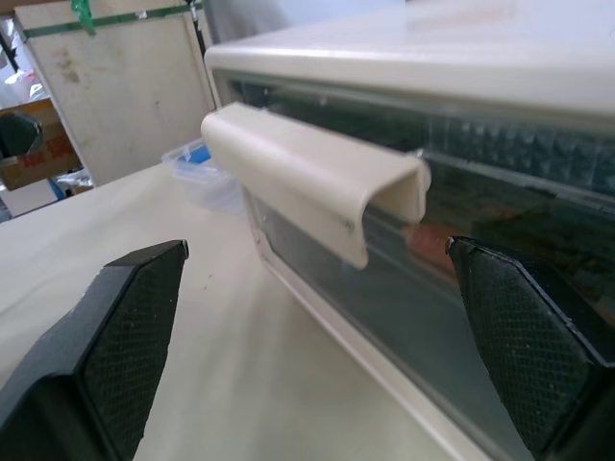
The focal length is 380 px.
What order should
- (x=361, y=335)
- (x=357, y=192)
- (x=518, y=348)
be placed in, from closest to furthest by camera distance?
(x=518, y=348)
(x=357, y=192)
(x=361, y=335)

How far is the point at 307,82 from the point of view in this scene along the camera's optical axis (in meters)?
0.17

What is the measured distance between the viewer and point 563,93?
8.1 cm

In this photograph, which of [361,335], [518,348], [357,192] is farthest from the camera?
[361,335]

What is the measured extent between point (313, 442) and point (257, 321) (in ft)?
0.36

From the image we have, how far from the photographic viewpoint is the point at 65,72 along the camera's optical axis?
31.69 inches

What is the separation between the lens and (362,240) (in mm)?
101

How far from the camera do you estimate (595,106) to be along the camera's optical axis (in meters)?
0.08

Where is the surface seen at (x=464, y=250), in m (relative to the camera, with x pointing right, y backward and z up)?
(0.041, -0.096, -0.005)

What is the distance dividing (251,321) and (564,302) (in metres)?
0.26

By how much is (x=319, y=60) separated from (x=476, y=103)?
0.249 ft

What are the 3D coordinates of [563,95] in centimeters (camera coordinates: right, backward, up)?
(5.7, -8.1, 2.9)

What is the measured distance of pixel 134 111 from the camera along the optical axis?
2.885 feet

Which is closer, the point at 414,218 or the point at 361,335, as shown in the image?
the point at 414,218

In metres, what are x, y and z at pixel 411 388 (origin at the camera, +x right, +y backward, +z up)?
(0.056, -0.192, -0.080)

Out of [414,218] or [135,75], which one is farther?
[135,75]

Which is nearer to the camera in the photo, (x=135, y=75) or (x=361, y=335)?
(x=361, y=335)

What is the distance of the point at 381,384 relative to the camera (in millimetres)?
230

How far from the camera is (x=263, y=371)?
258 millimetres

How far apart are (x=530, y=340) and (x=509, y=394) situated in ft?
0.05

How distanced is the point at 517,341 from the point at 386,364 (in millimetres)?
142

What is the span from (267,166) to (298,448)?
0.531 ft

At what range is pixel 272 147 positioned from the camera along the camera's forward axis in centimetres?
14.4
